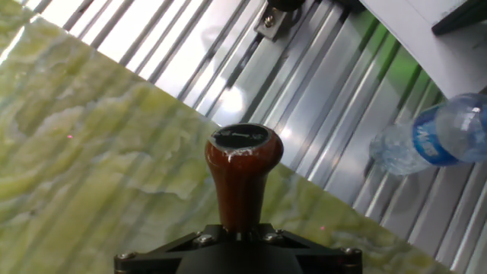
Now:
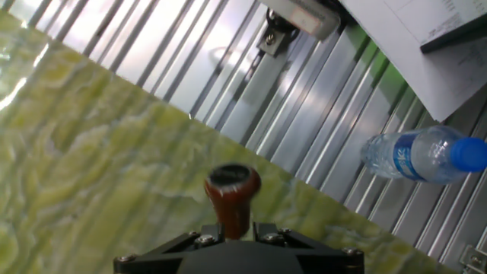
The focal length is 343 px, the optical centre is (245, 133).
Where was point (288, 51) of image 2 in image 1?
[288, 36]
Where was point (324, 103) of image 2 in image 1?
[327, 92]
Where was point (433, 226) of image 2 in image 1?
[455, 235]
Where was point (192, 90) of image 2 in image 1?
[182, 73]
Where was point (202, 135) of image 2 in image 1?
[191, 122]
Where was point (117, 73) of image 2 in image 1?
[99, 50]
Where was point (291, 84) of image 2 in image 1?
[291, 70]
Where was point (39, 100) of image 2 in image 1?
[6, 76]
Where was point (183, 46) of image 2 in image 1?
[173, 26]
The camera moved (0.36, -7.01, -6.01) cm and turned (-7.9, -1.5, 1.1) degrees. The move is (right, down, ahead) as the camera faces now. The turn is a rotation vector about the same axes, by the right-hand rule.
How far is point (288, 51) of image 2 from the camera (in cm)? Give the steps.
Match in image 1: (288, 36)
Lens distortion: small
With the camera's turn undone = (288, 36) rotated by (7.9, 1.5, -1.1) degrees = (297, -19)
Disparity in y = -19 − 51 = -70 px
Pixels from centre = -19 − 133 = -152 px
Depth = (focal length × move down − pixels from centre × move ahead) / disparity = (343 × (-7.01) − (-152) × (-6.01)) / (-70) = (-2404.43 − 913.52) / (-70) = -3317.95 / (-70) = 47.4 cm
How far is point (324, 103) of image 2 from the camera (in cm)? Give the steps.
Match in image 1: (327, 92)
Lens distortion: small
With the camera's turn undone = (327, 92) rotated by (7.9, 1.5, -1.1) degrees = (338, 41)
Disparity in y = 41 − 103 = -62 px
Pixels from centre = 41 − 133 = -92 px
Depth = (focal length × move down − pixels from centre × move ahead) / disparity = (343 × (-7.01) − (-92) × (-6.01)) / (-62) = (-2404.43 − 552.92) / (-62) = -2957.35 / (-62) = 47.7 cm
